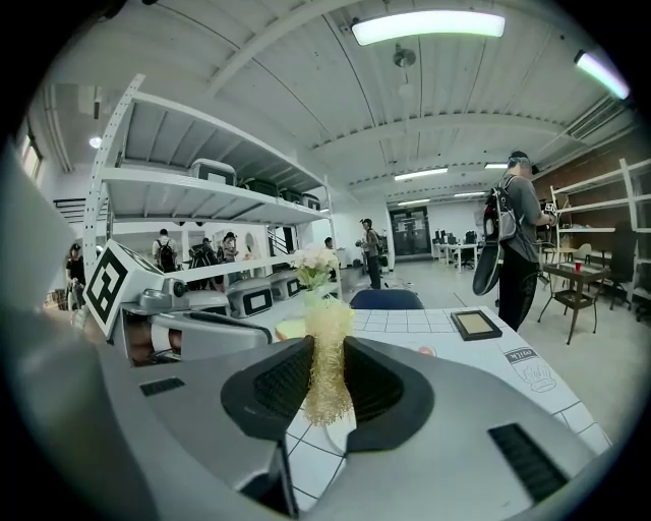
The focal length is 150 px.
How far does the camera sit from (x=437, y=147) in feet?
7.491

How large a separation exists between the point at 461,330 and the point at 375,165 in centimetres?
383.4

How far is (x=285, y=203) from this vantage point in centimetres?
112.5

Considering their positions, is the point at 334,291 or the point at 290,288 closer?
the point at 290,288

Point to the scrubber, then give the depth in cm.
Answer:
[328, 392], 9.6 cm

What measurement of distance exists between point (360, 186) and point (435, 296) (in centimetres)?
338.6

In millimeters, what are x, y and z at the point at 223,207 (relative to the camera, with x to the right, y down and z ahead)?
(-767, -401, 954)

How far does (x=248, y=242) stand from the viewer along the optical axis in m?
3.892

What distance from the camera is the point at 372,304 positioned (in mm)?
635

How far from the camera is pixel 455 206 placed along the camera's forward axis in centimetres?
401.4

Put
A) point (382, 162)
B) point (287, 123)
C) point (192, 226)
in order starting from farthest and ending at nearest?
point (192, 226), point (382, 162), point (287, 123)

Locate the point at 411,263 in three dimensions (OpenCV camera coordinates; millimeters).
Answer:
(2957, 30, 5125)

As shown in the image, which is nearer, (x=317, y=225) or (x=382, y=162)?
(x=382, y=162)

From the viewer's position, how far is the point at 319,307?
0.383 ft

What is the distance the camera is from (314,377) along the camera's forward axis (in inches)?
3.86

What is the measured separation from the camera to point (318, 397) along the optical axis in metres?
0.095

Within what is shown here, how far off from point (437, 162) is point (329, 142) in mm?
2670

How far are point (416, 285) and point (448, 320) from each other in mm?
3127
